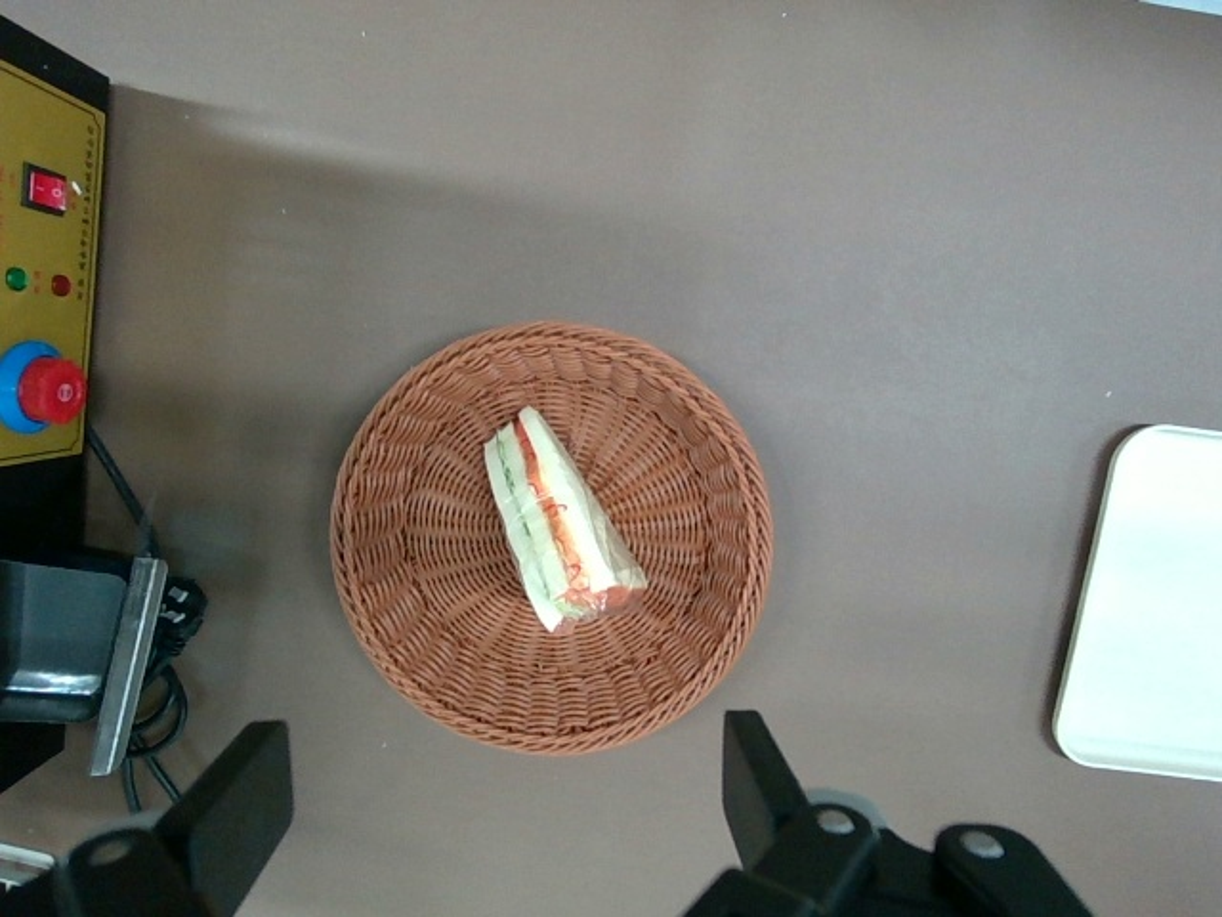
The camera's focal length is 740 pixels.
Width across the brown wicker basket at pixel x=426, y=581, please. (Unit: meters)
0.294 m
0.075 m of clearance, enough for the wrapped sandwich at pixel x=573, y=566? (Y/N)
Y
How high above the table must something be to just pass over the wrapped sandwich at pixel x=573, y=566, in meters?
0.129 m
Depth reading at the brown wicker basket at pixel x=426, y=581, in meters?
0.540 m
